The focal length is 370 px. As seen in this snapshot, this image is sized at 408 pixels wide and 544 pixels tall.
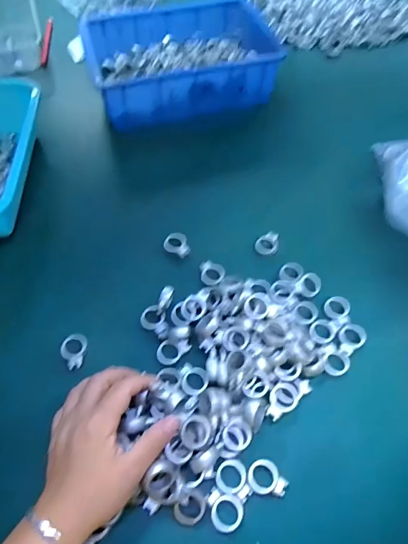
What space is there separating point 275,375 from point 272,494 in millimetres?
102

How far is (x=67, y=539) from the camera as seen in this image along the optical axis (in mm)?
270

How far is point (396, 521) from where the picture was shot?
0.33 m

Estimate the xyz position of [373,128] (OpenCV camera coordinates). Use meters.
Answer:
(0.337, -0.285, 0.743)

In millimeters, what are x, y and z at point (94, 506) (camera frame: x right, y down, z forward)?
(-82, 175, 279)

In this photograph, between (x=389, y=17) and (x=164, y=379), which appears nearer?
(x=164, y=379)

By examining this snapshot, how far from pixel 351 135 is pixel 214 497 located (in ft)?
2.30

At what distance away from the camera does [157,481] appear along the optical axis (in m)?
0.31

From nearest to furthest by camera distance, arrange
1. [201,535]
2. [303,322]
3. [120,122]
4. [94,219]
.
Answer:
[201,535] < [303,322] < [94,219] < [120,122]

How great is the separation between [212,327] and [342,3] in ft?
2.48

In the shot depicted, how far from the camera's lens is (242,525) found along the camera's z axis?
1.038 feet

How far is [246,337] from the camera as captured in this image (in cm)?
38.0

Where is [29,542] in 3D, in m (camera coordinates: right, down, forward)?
(-0.124, 0.192, 0.265)

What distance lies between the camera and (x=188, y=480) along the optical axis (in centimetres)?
33.2

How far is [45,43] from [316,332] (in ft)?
2.36

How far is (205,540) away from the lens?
0.31m

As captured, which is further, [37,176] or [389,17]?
[389,17]

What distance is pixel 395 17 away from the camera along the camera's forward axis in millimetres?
733

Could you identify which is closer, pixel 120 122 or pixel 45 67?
pixel 120 122

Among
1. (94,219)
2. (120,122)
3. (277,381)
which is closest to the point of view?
(277,381)

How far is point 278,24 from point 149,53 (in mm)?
286

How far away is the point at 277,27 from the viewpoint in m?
0.74

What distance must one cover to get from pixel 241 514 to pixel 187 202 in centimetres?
40.1
